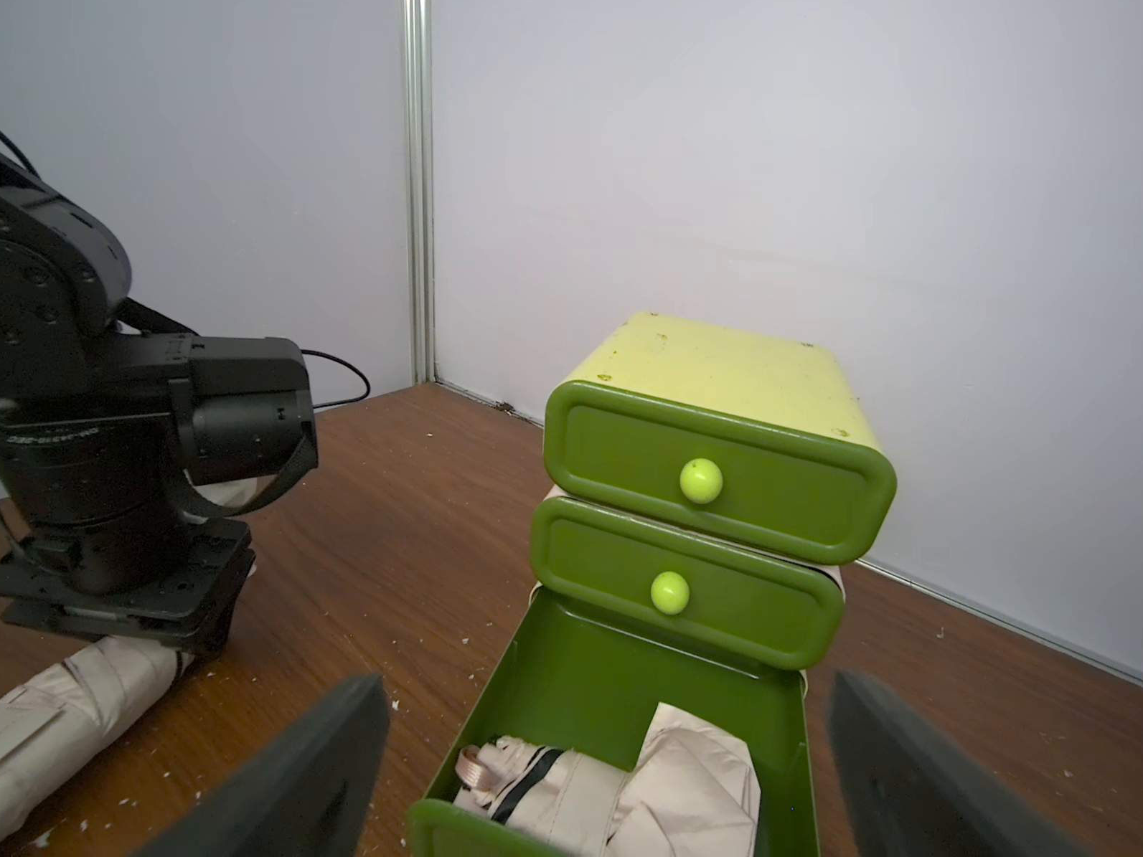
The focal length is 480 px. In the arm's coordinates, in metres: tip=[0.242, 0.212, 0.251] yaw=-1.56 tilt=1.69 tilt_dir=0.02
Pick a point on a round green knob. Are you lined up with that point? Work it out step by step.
Round green knob: at (703, 478)
Where the gripper would land if lowered straight down: below the picture
Offset right in the picture ≈ 0.072 m
Offset up in the picture ≈ 0.173 m
Picture right, in the arm's axes = (cos(yaw), sin(yaw)) = (cos(-1.56), sin(-1.56)) = (0.011, -1.000)
Picture up, in the arm's axes = (-sin(yaw), cos(yaw)) = (1.000, 0.011)
Move = offset right × picture right + offset up × picture up = 0.072 × (0.011, -1.000) + 0.173 × (1.000, 0.011) = (0.174, -0.070) m
Target = tip + move = (0.242, 0.212) + (0.174, -0.070) = (0.416, 0.142) m
Length of the move = √(0.174² + (-0.070)²) = 0.188 m
Lined up (within 0.02 m)? 0.188 ≥ 0.02, so no
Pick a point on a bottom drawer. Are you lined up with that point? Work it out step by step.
Bottom drawer: at (588, 670)
Where the gripper would land if lowered straight down: below the picture
Offset right in the picture ≈ 0.026 m
Offset up in the picture ≈ 0.224 m
Picture right, in the arm's axes = (cos(yaw), sin(yaw)) = (cos(-1.56), sin(-1.56)) = (0.011, -1.000)
Picture up, in the arm's axes = (-sin(yaw), cos(yaw)) = (1.000, 0.011)
Move = offset right × picture right + offset up × picture up = 0.026 × (0.011, -1.000) + 0.224 × (1.000, 0.011) = (0.224, -0.024) m
Target = tip + move = (0.242, 0.212) + (0.224, -0.024) = (0.466, 0.188) m
Length of the move = √(0.224² + (-0.024)²) = 0.225 m
Lined up (within 0.02 m)? 0.225 ≥ 0.02, so no
